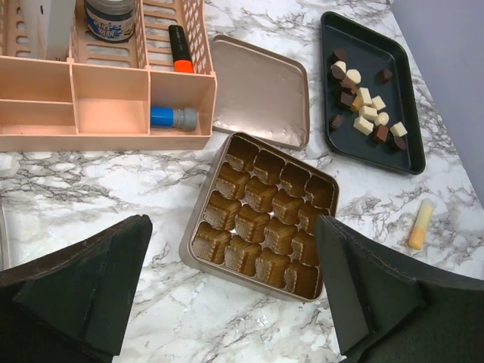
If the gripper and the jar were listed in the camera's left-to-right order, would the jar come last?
No
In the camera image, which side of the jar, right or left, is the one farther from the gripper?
Left
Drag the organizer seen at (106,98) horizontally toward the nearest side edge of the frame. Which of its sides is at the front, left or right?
Left
